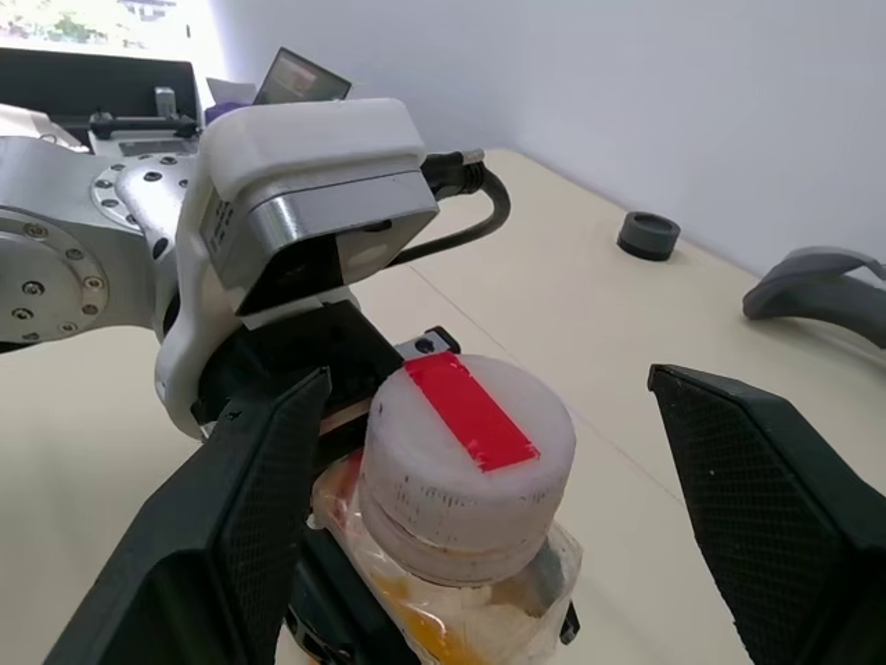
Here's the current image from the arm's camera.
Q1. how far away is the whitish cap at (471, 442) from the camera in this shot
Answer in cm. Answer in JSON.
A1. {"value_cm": 9.8}

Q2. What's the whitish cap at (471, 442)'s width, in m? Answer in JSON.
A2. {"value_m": 0.038}

